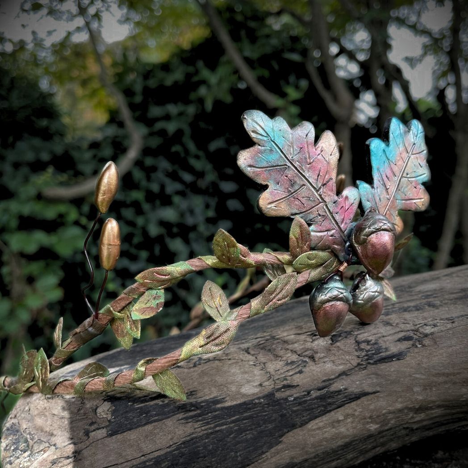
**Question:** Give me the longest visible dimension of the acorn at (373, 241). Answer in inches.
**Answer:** 1.0

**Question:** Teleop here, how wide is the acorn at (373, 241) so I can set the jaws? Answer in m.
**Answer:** 0.018

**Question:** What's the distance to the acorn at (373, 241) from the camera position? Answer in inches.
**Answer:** 10.4

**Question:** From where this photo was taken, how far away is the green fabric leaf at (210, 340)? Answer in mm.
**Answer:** 249

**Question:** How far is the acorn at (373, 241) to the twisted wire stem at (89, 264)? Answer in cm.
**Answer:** 11.6

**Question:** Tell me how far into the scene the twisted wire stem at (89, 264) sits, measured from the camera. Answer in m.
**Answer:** 0.265

